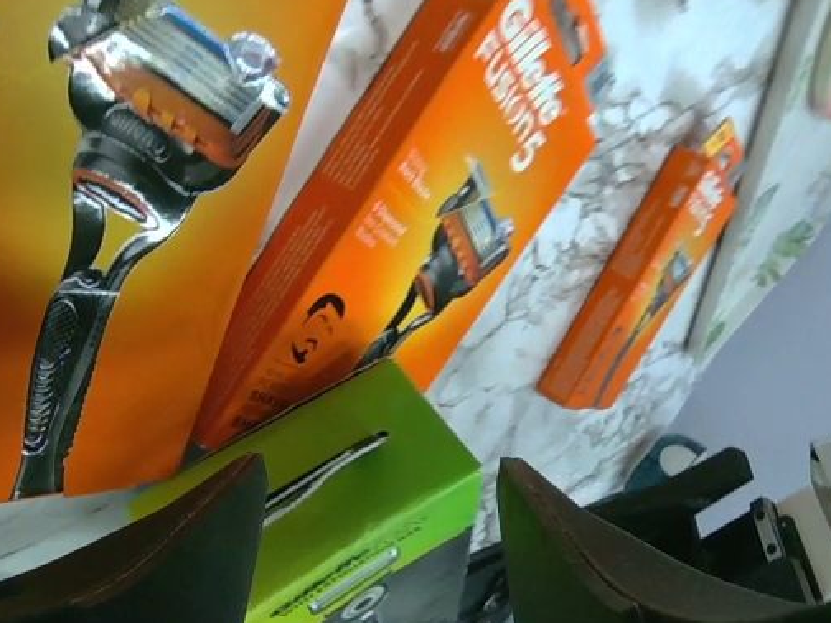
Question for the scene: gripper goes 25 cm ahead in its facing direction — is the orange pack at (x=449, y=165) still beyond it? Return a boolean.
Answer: false
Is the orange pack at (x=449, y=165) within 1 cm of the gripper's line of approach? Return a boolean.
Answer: false
